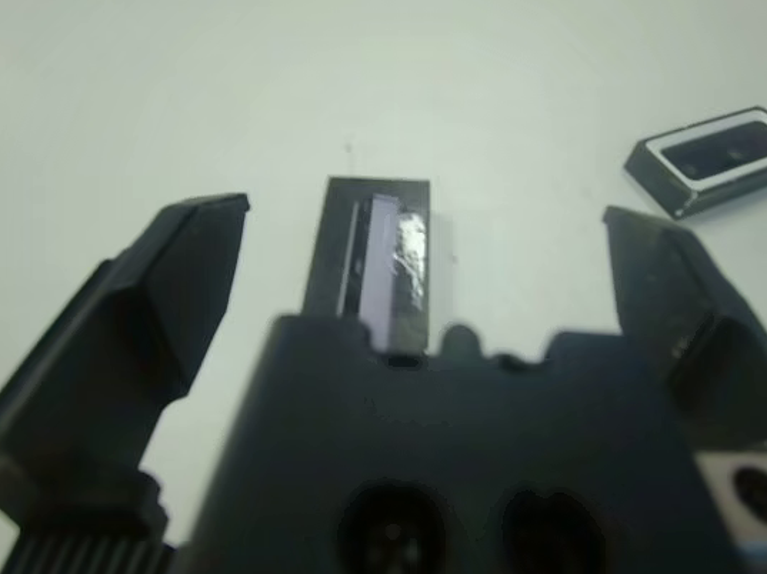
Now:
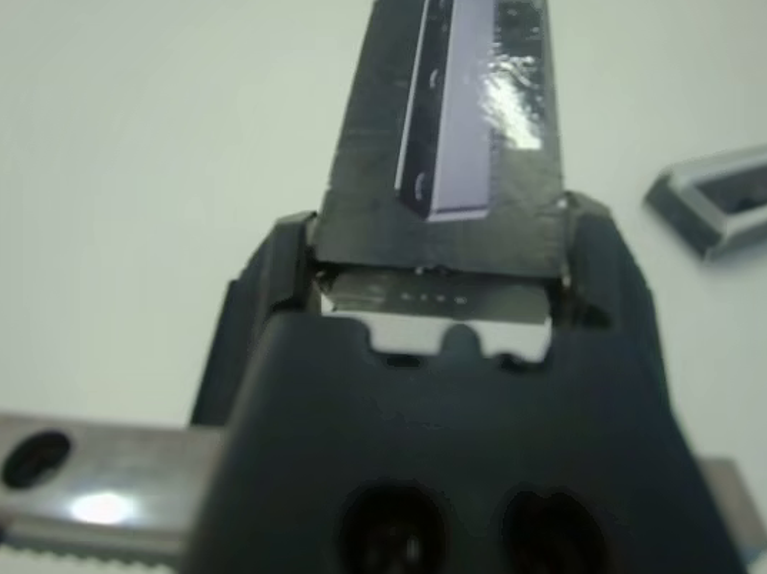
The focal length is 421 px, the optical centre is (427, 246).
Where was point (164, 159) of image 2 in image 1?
[204, 156]
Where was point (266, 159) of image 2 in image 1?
[287, 150]
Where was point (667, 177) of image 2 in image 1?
[643, 145]
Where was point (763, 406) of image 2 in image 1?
hidden
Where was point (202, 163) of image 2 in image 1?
[235, 158]
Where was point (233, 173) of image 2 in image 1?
[261, 165]
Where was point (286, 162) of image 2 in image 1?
[304, 152]
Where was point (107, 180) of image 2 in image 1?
[161, 177]
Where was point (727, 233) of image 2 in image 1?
[693, 195]
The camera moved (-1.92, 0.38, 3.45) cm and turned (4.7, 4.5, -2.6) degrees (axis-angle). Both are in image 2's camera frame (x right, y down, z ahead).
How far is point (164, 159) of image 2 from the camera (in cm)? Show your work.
Same point in image 1: (204, 156)
Lens distortion: small
Without the rotation = (204, 156) rotated by (-4.7, -4.5, 2.6) degrees = (167, 177)
Shift in y = 177 - 159 = 18 px
Pixels from centre = 177 - 246 = -69 px
Depth = (focal length * move down - pixels from centre * move ahead) / shift = (421 * 0.38 - (-69) * 3.45) / 18 = (159.98 - (-238.05)) / 18 = 398.03 / 18 = 22.1 cm
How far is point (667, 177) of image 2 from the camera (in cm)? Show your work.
Same point in image 1: (643, 145)
Lens distortion: small
Without the rotation = (643, 145) rotated by (-4.7, -4.5, 2.6) degrees = (603, 192)
Shift in x = 603 - 667 = -64 px
Pixels from centre = 603 - 427 = 176 px
Depth = (focal length * move right - pixels from centre * move ahead) / shift = (421 * (-1.92) - 176 * 3.45) / (-64) = (-808.32 - 607.2) / (-64) = -1415.52 / (-64) = 22.1 cm
